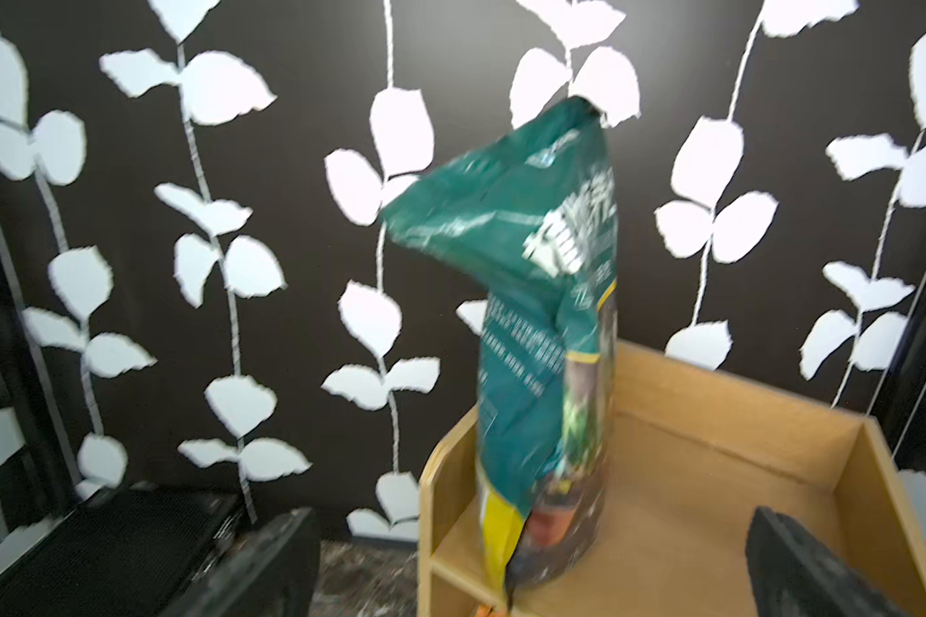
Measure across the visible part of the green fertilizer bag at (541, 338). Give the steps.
Physical size ≈ 25.2 cm
Endpoints: (486, 147), (596, 528)
Apparent size = √((596 − 486)² + (528 − 147)²) = 397 px
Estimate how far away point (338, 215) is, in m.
0.550
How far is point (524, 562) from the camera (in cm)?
27.6
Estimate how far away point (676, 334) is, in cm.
58.6
